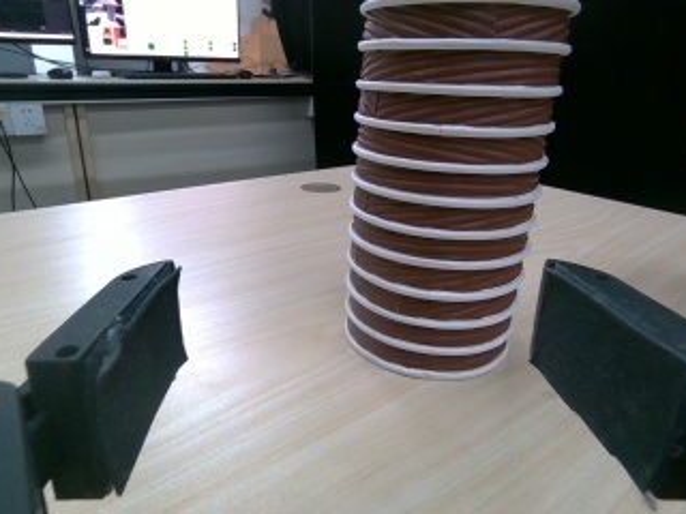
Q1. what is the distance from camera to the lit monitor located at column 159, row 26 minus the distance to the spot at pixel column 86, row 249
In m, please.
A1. 1.303 m

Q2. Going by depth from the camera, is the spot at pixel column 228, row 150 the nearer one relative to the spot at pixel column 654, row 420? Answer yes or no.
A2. no

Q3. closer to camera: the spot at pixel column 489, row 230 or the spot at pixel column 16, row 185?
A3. the spot at pixel column 489, row 230

